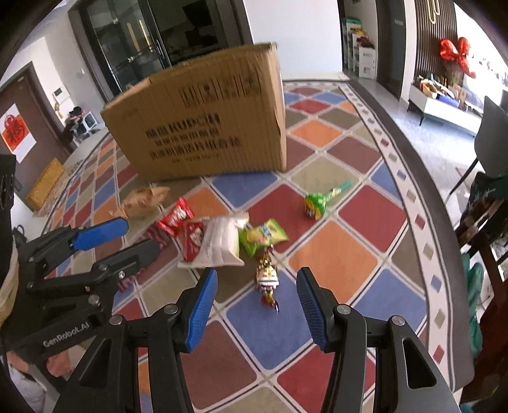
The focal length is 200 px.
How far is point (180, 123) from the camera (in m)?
0.187
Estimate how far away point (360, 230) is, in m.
0.178
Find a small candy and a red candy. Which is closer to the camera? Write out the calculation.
Small candy: at (314, 202), depth ≈ 17.9 cm
Red candy: at (180, 213), depth ≈ 21.4 cm
Depths: 17.9 < 21.4
Closer: small candy
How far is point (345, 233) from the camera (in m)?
0.180
